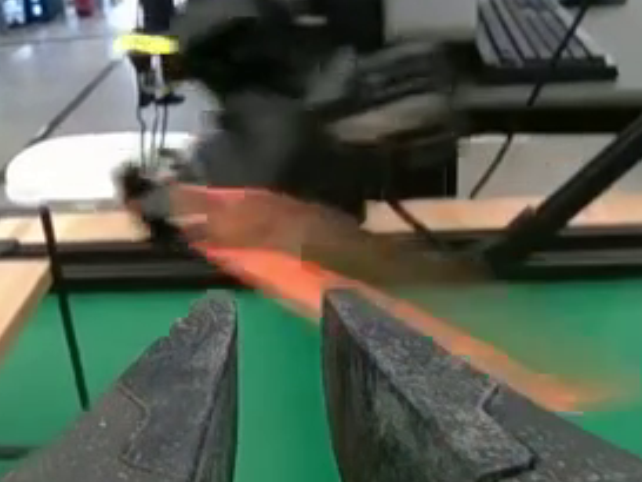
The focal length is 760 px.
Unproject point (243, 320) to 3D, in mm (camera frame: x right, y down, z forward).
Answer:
(-65, 65, 622)

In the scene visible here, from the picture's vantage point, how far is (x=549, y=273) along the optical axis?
665 millimetres

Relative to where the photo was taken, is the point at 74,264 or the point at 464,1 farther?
the point at 464,1

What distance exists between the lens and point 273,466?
1.576ft

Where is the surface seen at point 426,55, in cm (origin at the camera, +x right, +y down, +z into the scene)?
(4.7, -8.6, 35.6)

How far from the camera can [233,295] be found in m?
0.661

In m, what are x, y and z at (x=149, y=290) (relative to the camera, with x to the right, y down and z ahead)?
(-0.154, 0.044, 0.668)

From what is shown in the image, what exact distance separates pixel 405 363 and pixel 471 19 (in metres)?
0.906

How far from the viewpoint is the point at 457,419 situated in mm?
71

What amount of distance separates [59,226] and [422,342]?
2.368 feet

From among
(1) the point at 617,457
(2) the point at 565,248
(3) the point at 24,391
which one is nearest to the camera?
(1) the point at 617,457

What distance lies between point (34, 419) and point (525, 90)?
0.668m

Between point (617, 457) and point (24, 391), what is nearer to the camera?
point (617, 457)

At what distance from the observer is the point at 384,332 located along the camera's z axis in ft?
0.303

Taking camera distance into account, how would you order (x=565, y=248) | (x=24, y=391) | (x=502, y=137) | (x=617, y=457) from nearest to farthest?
(x=617, y=457) < (x=24, y=391) < (x=565, y=248) < (x=502, y=137)

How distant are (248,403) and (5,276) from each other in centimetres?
19.8

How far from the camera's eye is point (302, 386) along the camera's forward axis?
54.7 cm

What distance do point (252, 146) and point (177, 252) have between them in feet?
1.152

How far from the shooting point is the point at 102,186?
1.293m

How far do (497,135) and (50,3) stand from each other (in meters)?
4.308

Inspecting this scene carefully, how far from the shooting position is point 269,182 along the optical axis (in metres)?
0.359

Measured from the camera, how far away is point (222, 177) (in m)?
0.377
